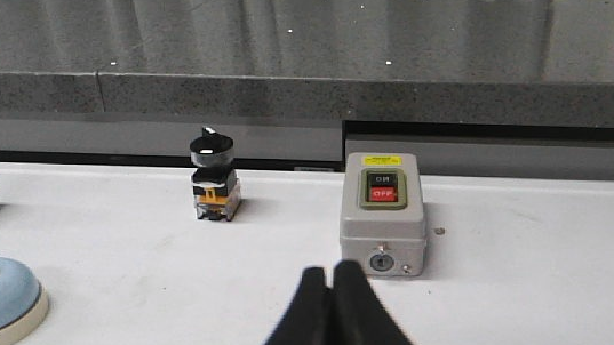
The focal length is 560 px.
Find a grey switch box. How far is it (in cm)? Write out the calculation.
Position in the image: (382, 209)
Endpoints: (341, 214), (423, 214)
Size in the image = 423 - 341 = 82 px
Actual size: about 5.6 cm
Depth = focal length * actual size / size in the image = 560 * 5.6 / 82 = 38.2 cm
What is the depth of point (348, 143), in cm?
53.0
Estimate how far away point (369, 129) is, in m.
0.52
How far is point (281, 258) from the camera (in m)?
0.42
